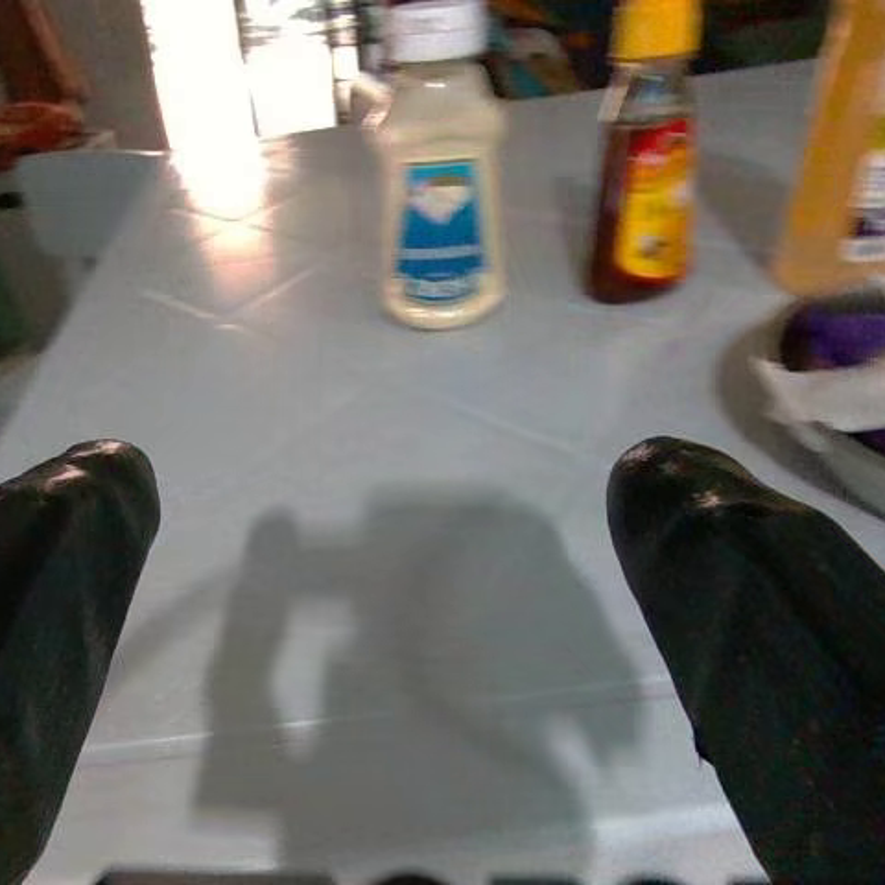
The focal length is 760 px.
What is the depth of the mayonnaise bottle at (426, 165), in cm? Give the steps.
Real size ≈ 5.0 cm
Endpoints: (384, 165), (496, 165)
Size in the image = 496 − 384 = 112 px
Distance from the camera = focal length × real size / size in the image = 760 × 5.0 / 112 = 33.9 cm
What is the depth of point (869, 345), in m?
0.261
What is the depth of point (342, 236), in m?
0.501
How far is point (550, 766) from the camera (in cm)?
18.1
